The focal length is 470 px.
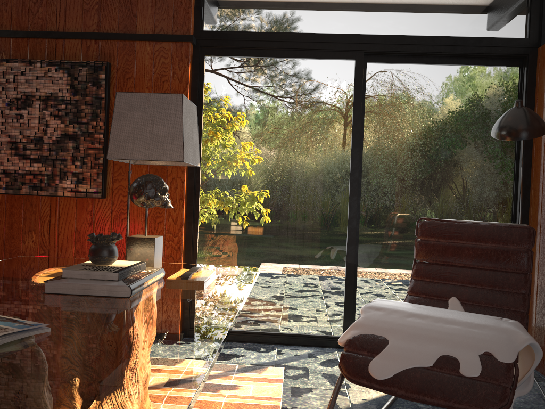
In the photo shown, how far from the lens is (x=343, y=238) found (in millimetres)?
3068

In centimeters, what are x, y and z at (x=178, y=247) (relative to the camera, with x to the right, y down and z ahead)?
(-61, 28, 305)

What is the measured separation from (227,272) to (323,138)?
137 cm

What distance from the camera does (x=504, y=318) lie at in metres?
1.77

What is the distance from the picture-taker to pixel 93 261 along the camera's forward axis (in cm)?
164

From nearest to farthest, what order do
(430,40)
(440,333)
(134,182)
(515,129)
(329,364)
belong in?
(440,333), (134,182), (515,129), (329,364), (430,40)

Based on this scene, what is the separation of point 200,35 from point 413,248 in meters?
1.97

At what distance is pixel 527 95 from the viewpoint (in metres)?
2.97

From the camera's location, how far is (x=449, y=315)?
1.80 m

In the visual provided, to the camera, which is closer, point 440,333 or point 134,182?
point 440,333

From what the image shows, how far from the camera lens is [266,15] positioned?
10.1ft

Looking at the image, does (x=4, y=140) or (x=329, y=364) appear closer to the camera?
(x=329, y=364)

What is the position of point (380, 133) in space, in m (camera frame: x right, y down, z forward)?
(0.71, -0.46, 3.09)

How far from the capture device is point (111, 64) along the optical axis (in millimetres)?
3049

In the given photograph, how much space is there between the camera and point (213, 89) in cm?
310

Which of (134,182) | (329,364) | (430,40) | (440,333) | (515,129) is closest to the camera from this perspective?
(440,333)

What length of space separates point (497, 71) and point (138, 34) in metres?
2.32

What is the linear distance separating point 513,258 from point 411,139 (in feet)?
3.42

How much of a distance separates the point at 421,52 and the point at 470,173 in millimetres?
838

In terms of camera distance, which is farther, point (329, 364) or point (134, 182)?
point (329, 364)

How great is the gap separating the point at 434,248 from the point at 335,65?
1329 millimetres

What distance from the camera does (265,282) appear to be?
122 inches

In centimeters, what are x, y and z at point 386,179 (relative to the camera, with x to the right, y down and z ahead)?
(75, -17, 309)
